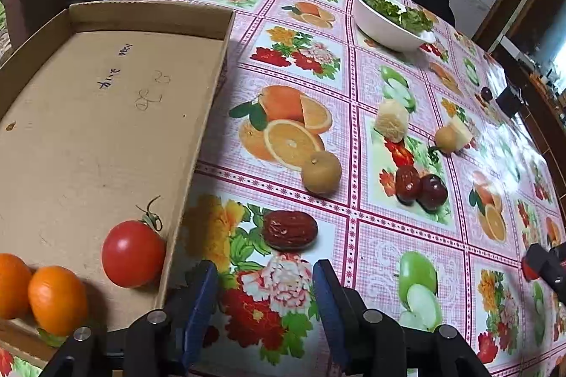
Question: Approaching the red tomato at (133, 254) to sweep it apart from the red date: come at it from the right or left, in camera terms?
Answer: right

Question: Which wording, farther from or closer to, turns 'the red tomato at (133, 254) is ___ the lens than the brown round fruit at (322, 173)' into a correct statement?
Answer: closer to

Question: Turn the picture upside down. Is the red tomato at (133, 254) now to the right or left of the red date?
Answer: right

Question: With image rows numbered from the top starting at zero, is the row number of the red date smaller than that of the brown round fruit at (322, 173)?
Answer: no

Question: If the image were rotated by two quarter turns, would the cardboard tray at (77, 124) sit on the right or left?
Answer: right

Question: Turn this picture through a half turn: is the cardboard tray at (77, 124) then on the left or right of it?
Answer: right

